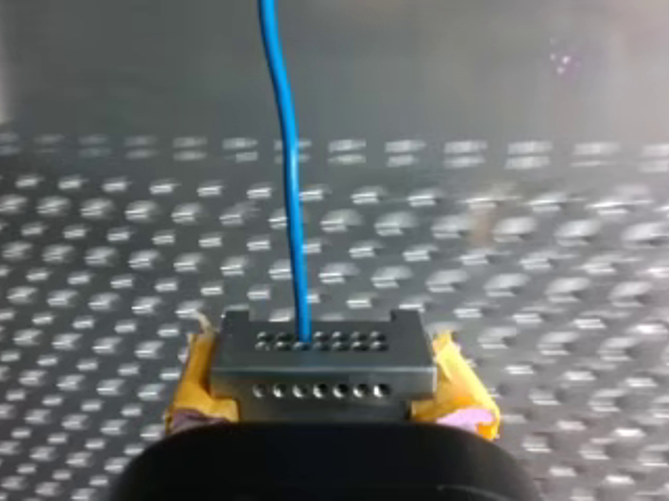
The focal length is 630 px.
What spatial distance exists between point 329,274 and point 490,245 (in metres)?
0.059

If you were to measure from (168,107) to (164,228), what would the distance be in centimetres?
4.6

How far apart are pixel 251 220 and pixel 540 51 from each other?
11.3 centimetres

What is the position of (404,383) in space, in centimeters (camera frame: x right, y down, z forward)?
(1.2, 2.3, 11.1)

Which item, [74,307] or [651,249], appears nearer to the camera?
[651,249]

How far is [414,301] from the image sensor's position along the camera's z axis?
0.757 feet

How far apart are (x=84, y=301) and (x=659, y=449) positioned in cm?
22.9

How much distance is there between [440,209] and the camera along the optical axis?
219mm

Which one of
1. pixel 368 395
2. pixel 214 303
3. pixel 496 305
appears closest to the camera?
pixel 368 395

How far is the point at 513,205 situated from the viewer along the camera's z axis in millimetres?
214

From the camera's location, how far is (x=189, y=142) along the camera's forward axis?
9.15 inches

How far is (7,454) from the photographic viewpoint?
29.7 centimetres

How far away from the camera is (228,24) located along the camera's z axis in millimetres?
217

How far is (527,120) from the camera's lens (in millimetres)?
205

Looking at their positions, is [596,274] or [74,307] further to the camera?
[74,307]

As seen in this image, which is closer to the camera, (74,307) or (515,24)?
(515,24)

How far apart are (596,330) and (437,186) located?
0.073 m

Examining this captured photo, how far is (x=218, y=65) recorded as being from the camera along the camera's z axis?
222mm

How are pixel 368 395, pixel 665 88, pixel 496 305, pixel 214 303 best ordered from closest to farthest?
pixel 368 395, pixel 665 88, pixel 496 305, pixel 214 303

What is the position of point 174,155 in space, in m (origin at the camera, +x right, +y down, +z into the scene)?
(-0.060, -0.036, 0.235)

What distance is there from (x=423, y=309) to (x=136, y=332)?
12.0cm

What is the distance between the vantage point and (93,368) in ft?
0.891

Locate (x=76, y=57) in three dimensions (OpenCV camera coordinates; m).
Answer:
(-0.096, -0.072, 0.233)
